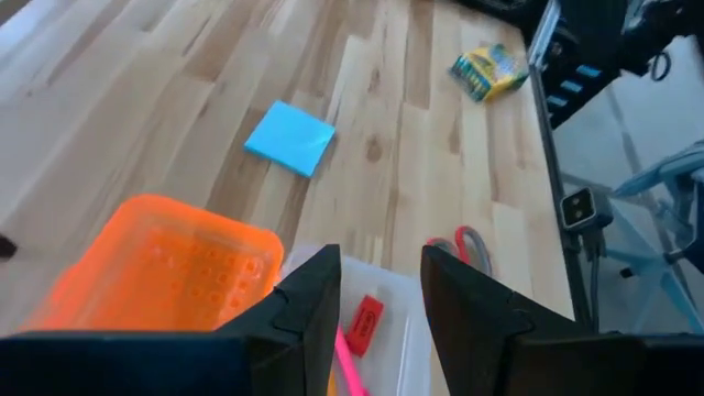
Operator: Looking at the wrist camera feed, what's the up/down separation between the tiny red eraser and the gripper's pointing line (meters)? Number only. Positive means up.
Robot: -0.148
Operator: Current distance from fingertips to the pink pen (meters)? Number only.
Robot: 0.219
Operator: How far in front of the end effector tip, along its axis, is the tiny red eraser (meters)? Number only.
Robot: 0.167
